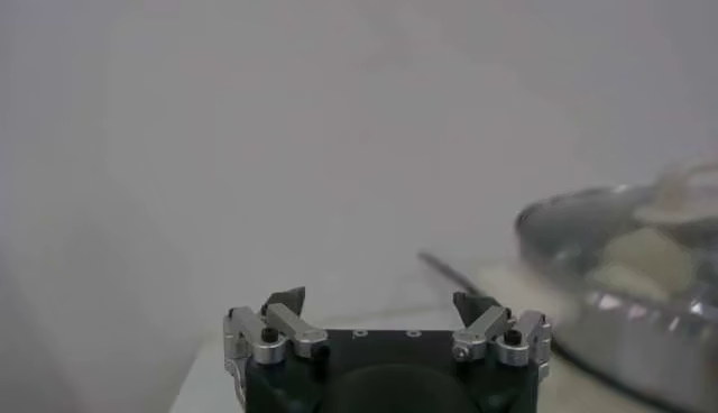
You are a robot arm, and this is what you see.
Estimate depth: point (414, 110). [centimetres] 46.2
Which of the two, point (46, 161) or point (140, 339), is further from the camera? point (140, 339)
Can you tell how far point (323, 81) is from the camera in centimetres? 43.9
